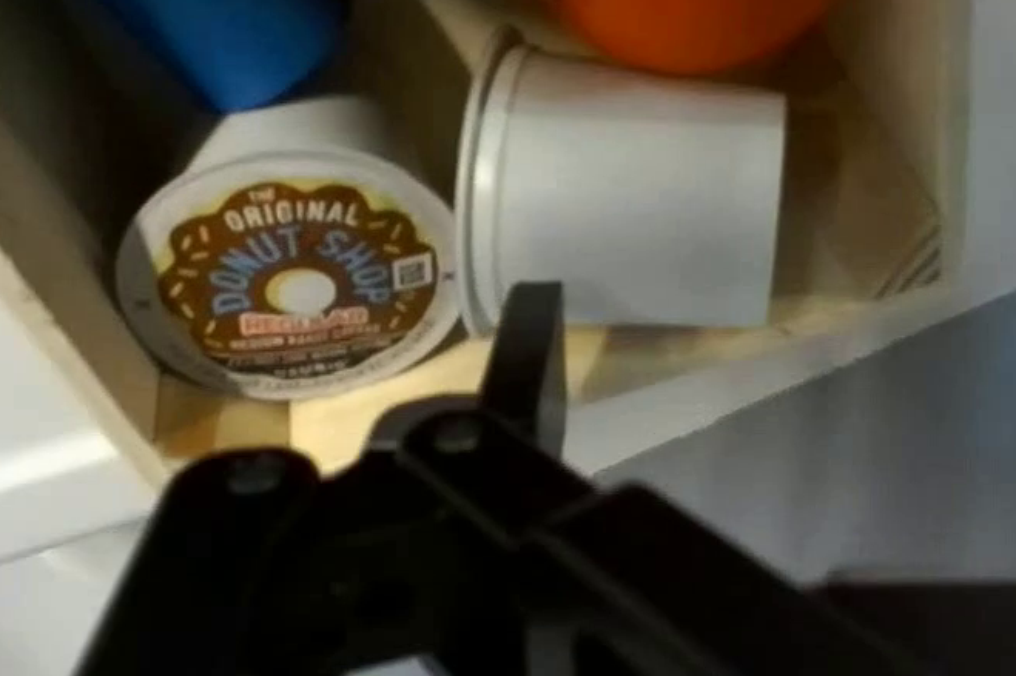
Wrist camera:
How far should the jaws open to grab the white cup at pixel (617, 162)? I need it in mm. roughly 47 millimeters
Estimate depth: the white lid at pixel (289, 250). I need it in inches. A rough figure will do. 7 inches or so.
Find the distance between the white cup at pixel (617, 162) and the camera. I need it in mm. 166 millimeters or so.
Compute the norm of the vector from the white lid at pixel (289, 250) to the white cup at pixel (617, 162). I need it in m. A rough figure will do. Looks like 0.05 meters.
